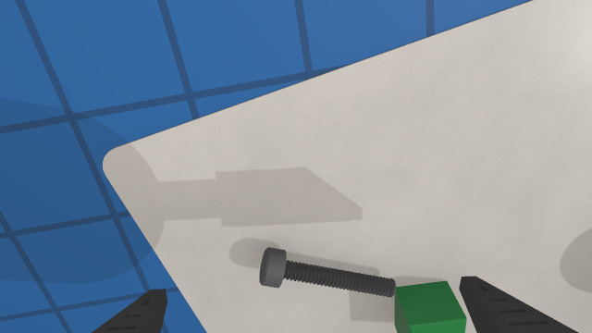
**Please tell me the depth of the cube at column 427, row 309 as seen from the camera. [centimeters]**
roughly 17.8 cm

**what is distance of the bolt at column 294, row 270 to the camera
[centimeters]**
roughly 17.2 cm

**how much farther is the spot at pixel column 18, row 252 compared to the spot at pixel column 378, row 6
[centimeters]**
roughly 3.5 cm

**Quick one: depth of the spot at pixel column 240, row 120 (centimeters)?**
roughly 15.1 cm

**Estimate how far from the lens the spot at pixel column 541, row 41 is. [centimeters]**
roughly 14.4 cm

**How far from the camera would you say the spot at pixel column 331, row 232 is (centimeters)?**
roughly 17.6 cm

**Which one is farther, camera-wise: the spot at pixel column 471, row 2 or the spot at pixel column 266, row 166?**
the spot at pixel column 266, row 166

